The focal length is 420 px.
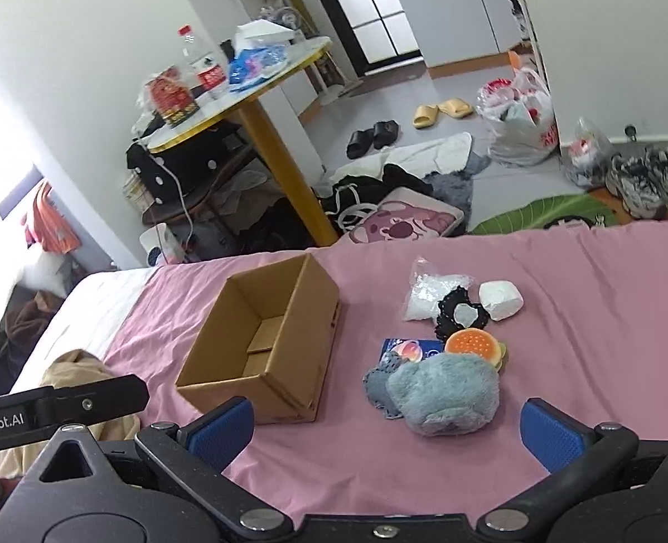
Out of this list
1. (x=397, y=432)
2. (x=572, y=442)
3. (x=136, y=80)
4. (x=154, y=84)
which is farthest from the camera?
(x=136, y=80)

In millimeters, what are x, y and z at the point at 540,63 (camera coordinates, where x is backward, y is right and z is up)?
(-1213, 699, 757)

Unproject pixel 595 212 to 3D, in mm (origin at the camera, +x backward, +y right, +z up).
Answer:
(-1025, 748, 185)

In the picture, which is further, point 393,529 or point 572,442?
point 572,442

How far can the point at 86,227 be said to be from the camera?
5.310ft

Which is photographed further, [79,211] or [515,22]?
[515,22]

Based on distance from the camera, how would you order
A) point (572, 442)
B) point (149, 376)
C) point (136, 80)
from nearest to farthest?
1. point (572, 442)
2. point (149, 376)
3. point (136, 80)

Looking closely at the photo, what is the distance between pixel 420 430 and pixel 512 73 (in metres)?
2.235

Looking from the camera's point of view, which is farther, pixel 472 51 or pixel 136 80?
pixel 472 51

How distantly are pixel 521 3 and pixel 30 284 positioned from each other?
286.8 centimetres

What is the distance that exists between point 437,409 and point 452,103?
183.1cm

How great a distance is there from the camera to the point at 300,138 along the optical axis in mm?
1868

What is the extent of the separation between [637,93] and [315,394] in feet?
4.215

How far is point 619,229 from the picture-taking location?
0.416 metres

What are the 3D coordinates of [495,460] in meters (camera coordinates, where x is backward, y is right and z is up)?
(-0.313, 0.137, -0.163)

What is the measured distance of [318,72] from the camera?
2899 millimetres

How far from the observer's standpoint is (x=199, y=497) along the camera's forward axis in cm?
6.2

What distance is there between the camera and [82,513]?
0.164 ft

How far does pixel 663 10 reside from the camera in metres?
0.720

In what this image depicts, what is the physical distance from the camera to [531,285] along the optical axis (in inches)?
16.79

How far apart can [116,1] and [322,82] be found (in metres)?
1.850

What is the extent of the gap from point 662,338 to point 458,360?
207mm

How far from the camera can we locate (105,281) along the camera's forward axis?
1128 mm
